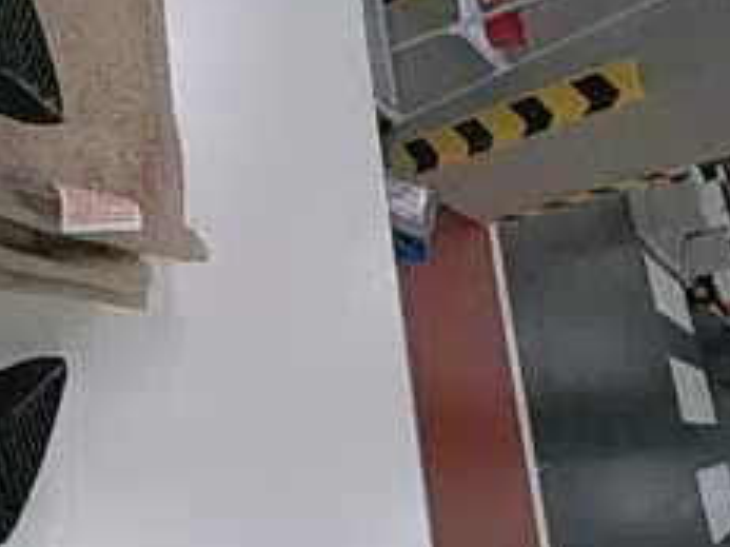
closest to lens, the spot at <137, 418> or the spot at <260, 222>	The spot at <137, 418>.
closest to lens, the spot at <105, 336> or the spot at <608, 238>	The spot at <105, 336>.
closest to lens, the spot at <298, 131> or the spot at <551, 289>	The spot at <298, 131>.
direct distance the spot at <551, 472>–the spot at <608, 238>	2596 millimeters.
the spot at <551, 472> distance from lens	2995 millimeters.
